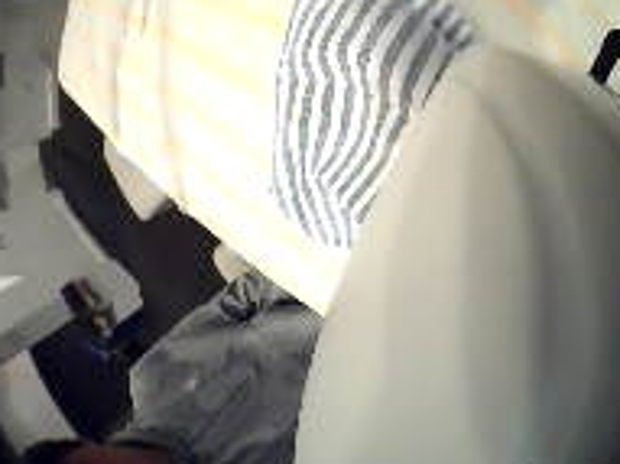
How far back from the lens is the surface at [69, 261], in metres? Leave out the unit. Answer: 2.020
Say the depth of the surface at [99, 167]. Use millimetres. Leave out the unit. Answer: 1600
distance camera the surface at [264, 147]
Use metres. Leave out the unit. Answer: 0.249
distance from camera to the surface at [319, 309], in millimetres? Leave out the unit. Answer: 339
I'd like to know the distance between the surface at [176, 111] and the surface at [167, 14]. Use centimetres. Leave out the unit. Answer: 13.1
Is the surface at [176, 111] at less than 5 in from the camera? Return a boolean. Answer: false
